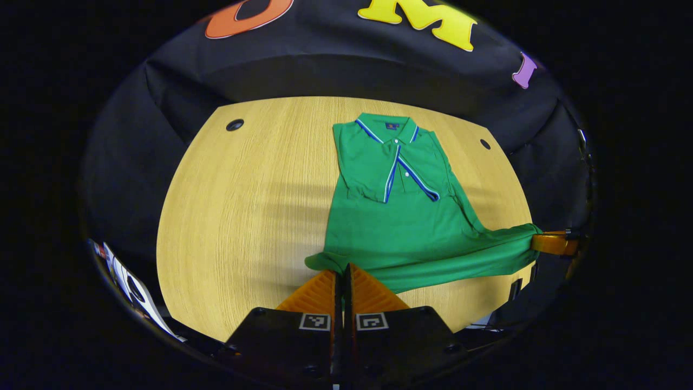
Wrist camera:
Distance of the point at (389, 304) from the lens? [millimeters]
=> ~82mm
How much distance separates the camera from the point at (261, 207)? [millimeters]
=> ~237mm
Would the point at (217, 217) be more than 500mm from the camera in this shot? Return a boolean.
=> False
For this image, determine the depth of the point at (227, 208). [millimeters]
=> ~230mm
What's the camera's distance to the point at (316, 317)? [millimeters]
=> ~60mm
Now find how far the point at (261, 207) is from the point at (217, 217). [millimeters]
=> ~82mm
